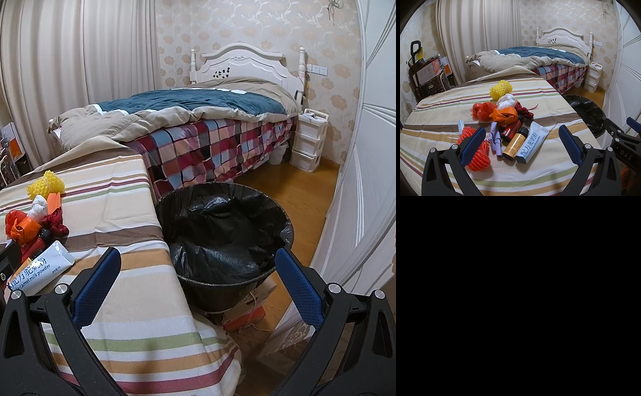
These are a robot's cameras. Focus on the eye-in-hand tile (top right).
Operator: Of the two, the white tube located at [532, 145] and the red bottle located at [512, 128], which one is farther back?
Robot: the red bottle
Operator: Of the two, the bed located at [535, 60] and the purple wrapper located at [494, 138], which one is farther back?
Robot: the bed
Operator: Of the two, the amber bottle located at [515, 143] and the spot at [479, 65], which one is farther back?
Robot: the spot at [479, 65]
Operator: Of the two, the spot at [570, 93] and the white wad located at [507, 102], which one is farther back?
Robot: the spot at [570, 93]
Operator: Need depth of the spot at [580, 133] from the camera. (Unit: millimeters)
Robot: 177 mm
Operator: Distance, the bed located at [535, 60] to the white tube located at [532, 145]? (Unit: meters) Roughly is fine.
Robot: 0.56 m
